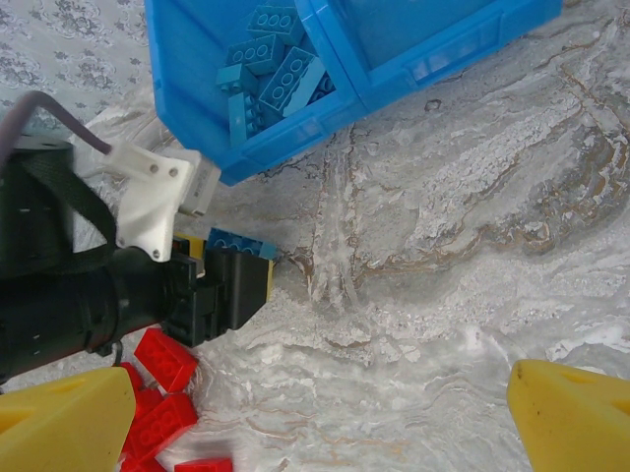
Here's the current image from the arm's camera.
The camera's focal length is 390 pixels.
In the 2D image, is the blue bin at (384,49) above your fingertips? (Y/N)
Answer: Y.
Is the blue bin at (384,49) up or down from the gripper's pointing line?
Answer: In the gripper's own frame, the vertical direction toward the blue bin at (384,49) is up.
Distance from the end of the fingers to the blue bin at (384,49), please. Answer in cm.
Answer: Right now, the blue bin at (384,49) is 34.7 centimeters from the gripper tips.
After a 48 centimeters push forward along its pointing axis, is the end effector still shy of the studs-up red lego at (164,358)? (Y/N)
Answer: N.
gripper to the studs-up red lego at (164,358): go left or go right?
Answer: To bring the tool in line with the studs-up red lego at (164,358), nudge it left.
